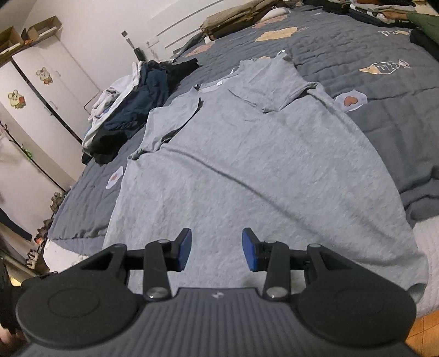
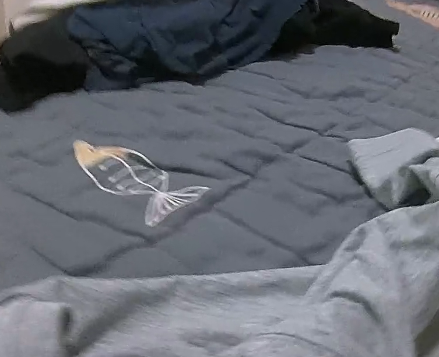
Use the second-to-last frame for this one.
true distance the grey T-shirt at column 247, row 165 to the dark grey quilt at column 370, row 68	13.6 in
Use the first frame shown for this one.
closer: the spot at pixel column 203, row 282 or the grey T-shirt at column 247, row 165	the spot at pixel column 203, row 282
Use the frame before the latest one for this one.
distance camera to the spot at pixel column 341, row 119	9.3 in
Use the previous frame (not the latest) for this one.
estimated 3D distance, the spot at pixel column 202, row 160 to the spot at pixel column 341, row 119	8.7 in
